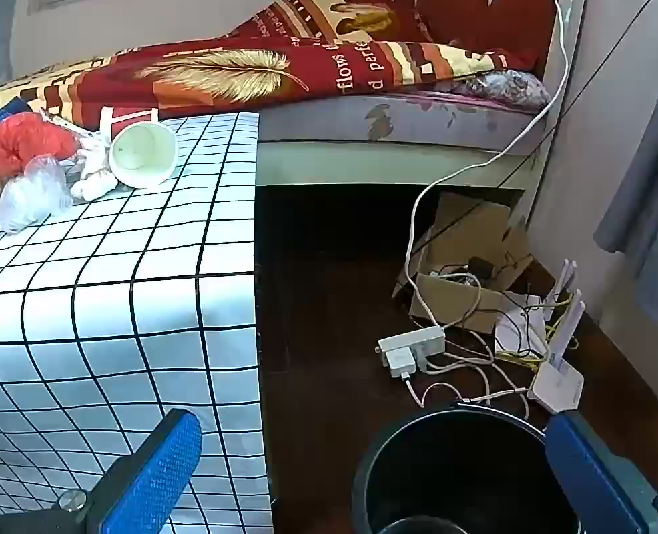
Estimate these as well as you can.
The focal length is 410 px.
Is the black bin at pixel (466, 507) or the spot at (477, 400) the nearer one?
The black bin at pixel (466, 507)
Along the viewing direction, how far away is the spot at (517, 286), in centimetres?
Roughly 102.9 cm
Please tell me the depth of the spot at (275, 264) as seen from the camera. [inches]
Roughly 42.2 in
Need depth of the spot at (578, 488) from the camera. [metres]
Roughly 0.075 m
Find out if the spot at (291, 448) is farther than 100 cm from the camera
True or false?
False
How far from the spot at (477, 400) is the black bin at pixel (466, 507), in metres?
Roughly 0.269 m
